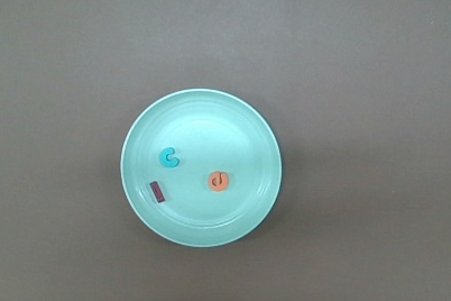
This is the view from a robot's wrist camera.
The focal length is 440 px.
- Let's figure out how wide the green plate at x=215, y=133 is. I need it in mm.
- about 197 mm
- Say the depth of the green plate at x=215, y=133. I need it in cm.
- about 54.4 cm
